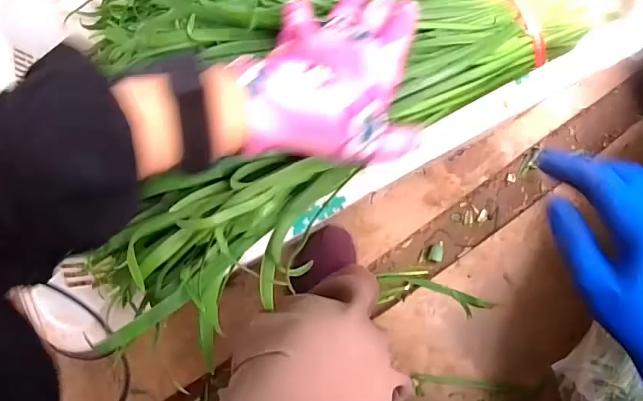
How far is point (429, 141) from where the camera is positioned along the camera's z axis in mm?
323

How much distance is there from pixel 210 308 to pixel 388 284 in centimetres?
41.0

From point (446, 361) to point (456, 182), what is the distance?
0.875ft

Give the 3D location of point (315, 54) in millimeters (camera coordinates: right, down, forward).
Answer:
(-5, -80, 249)

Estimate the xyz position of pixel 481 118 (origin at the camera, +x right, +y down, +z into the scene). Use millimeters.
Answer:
(114, -59, 318)

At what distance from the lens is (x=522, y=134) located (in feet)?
2.137

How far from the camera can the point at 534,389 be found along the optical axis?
610 mm

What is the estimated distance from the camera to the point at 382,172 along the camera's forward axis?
0.326 meters

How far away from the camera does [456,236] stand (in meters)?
0.674

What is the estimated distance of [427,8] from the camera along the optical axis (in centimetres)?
33.9

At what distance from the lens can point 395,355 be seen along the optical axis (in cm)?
66.0

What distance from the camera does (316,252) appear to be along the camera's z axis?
63.4cm

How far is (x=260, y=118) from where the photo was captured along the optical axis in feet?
0.732

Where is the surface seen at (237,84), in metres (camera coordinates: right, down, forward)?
(-0.042, -0.055, 0.219)
